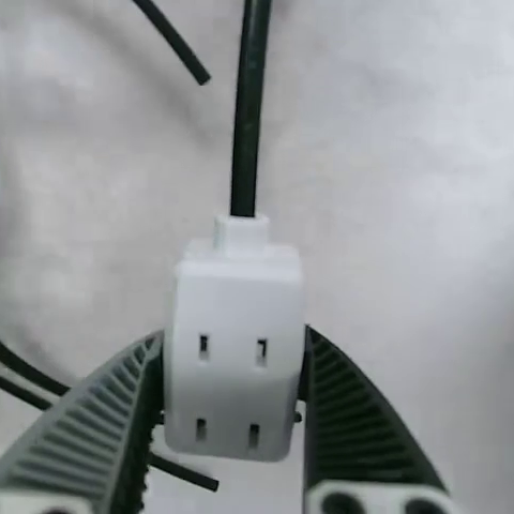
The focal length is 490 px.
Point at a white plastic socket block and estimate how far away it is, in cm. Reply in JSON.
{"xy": [235, 296], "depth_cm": 10.9}
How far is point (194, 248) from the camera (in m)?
0.12
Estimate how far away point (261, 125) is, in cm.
12.4
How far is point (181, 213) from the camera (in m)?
0.13
